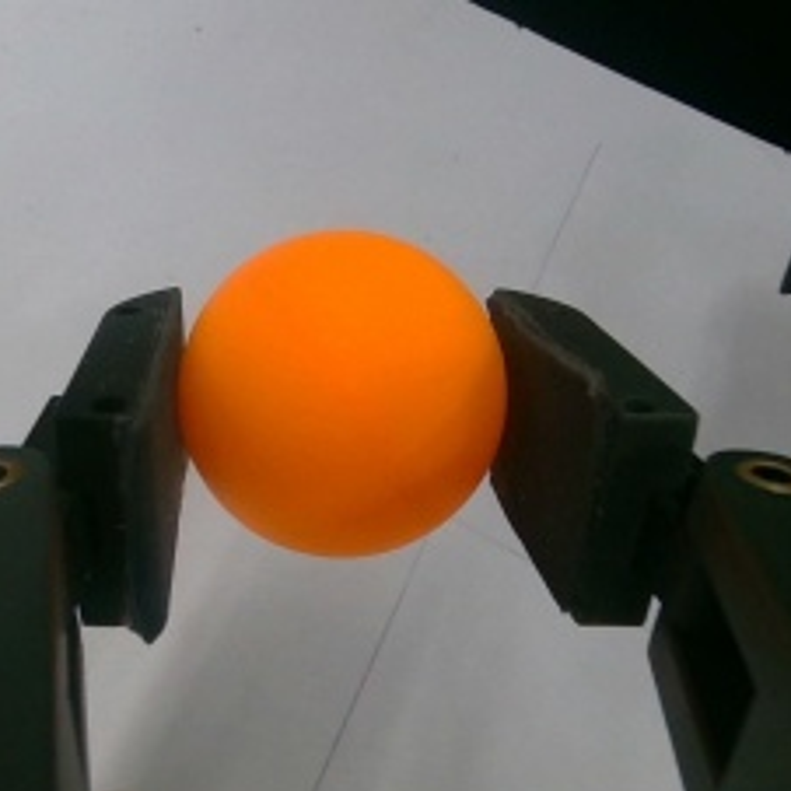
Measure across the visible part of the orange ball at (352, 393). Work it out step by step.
Actual size ≈ 4.0 cm
Edge pixels: (180, 393), (505, 393)
Apparent size = 505 - 180 = 325 px
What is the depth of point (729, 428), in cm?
22.6
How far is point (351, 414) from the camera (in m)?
0.08
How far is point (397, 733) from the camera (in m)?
0.15
